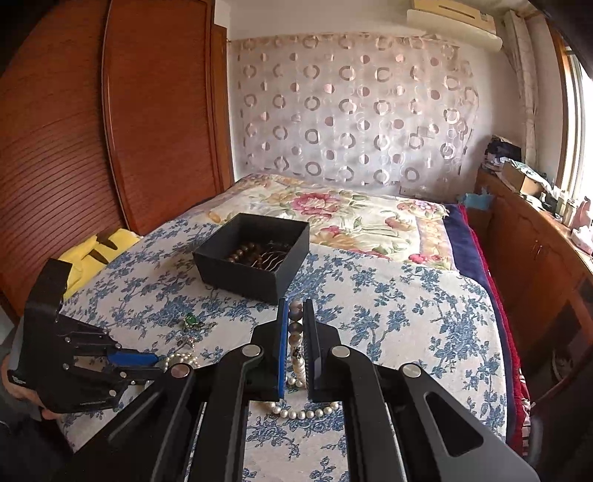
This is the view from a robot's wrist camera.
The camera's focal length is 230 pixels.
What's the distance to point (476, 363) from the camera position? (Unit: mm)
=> 182 millimetres
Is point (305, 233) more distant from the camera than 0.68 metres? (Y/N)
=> N
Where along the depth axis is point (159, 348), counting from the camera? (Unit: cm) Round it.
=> 22 centimetres
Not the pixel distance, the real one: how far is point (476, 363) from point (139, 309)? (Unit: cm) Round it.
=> 46 centimetres
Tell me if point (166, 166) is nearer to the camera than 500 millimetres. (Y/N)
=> N
